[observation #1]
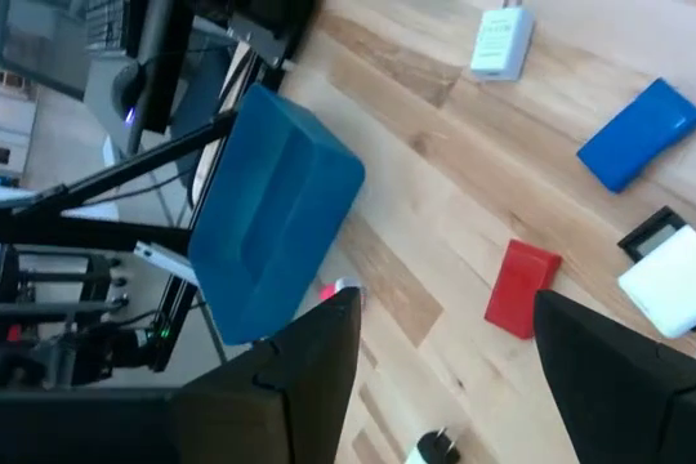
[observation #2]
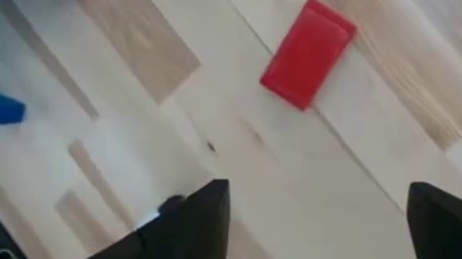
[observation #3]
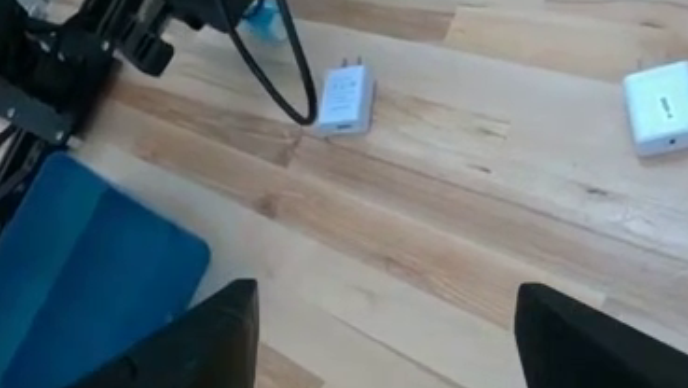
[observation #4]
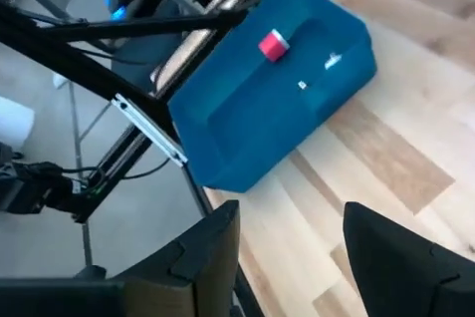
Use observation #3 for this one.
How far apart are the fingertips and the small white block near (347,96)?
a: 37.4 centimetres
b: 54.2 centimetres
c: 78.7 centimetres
a
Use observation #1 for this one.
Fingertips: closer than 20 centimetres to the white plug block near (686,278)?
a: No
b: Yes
b
